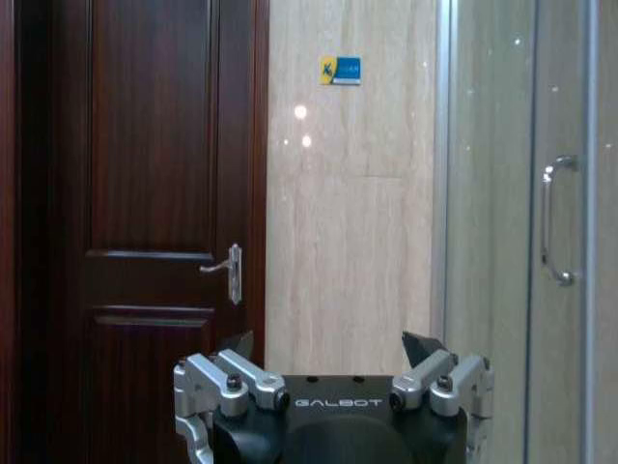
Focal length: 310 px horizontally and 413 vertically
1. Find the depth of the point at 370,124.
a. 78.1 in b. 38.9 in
b.
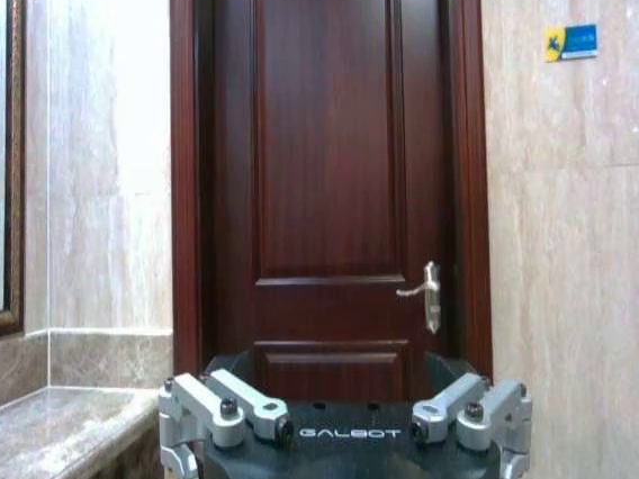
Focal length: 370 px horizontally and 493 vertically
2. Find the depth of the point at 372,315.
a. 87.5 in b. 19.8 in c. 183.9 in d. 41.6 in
d.
